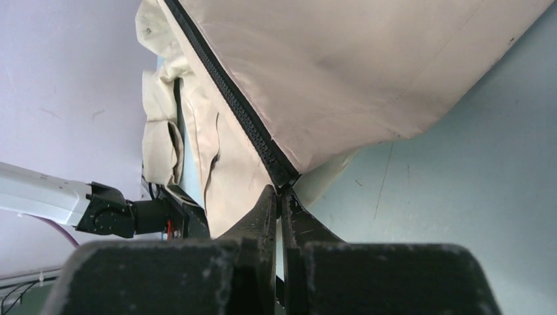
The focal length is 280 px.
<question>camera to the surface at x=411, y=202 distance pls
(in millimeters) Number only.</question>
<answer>170</answer>
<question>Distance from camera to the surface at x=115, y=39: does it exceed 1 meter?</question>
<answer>No.</answer>
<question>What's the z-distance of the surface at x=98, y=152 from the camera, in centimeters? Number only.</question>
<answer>73</answer>
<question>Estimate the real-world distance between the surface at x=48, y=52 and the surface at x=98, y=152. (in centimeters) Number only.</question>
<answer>25</answer>
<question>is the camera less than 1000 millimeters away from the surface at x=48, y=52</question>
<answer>Yes.</answer>
